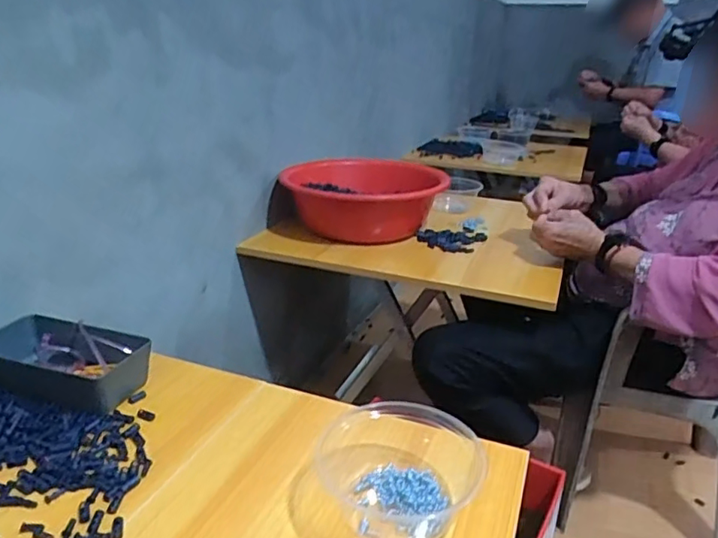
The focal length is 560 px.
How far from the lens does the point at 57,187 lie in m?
0.670

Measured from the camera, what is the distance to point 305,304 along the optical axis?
125.7 cm

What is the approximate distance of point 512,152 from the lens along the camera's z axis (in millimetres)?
1905

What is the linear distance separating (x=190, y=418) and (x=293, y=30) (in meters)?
0.871

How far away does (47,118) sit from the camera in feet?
2.136

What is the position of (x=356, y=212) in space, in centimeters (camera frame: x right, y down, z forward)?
(-0.5, -10.8, 105.6)

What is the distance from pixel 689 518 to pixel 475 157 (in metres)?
1.187

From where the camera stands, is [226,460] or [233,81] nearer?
[226,460]

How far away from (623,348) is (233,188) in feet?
2.386

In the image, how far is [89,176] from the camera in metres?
0.711

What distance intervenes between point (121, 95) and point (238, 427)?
467 mm

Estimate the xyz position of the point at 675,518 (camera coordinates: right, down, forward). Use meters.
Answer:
(0.634, 0.500, 1.114)

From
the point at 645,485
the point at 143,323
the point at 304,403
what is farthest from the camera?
the point at 645,485

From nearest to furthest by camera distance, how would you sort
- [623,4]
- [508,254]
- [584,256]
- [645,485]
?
[584,256], [508,254], [645,485], [623,4]

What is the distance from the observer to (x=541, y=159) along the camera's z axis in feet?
6.166

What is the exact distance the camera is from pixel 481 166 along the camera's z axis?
1825 mm

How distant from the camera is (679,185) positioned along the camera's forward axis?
995 millimetres

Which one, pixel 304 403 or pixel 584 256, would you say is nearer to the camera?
pixel 304 403

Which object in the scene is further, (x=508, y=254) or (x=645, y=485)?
(x=645, y=485)

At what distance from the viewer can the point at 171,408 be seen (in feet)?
1.965

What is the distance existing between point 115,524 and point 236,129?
0.707 metres

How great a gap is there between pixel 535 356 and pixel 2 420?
0.742m

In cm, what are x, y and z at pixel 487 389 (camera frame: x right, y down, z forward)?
(21.0, 19.7, 90.8)
